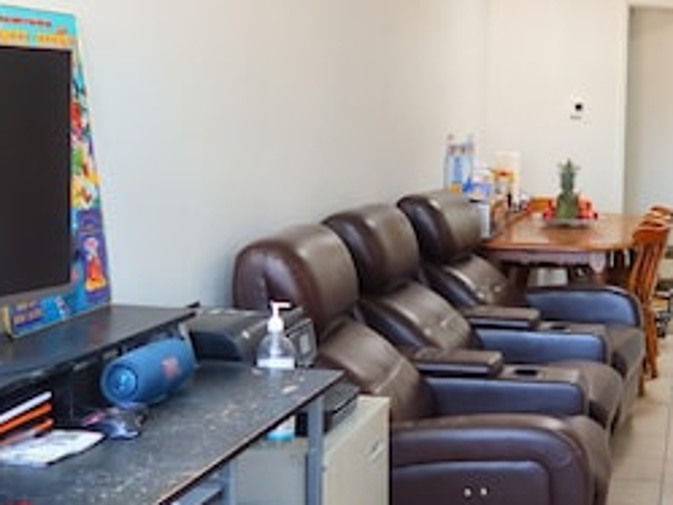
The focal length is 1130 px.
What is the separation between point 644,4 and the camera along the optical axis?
7473 mm

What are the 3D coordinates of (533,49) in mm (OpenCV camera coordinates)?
(1291, -1325, 7292)

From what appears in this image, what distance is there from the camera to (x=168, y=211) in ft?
10.3

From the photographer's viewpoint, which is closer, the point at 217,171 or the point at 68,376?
the point at 68,376

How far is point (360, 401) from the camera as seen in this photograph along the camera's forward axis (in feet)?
9.34

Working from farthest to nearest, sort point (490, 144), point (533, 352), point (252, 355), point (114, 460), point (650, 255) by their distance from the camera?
point (490, 144)
point (650, 255)
point (533, 352)
point (252, 355)
point (114, 460)

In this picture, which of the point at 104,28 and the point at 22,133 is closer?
the point at 22,133

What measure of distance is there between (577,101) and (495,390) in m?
4.20

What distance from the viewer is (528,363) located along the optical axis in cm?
429

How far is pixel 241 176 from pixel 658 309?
4.65 m

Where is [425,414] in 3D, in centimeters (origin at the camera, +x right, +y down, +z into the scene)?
(28, 51, 353)

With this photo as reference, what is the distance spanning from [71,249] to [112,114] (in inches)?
21.6

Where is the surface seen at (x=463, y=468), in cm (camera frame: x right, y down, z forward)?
(32, 54, 282)

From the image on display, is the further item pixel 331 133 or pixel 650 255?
pixel 650 255

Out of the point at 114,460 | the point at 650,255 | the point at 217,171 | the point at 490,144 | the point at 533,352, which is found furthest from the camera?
the point at 490,144

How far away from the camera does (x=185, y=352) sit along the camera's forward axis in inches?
94.9

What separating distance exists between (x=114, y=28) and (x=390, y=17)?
2340mm

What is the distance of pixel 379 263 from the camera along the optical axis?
3.97 meters

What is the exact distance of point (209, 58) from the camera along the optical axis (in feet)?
10.9

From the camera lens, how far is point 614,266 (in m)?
5.85

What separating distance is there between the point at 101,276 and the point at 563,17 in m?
5.21

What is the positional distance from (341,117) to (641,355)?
63.9 inches

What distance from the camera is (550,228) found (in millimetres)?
6055
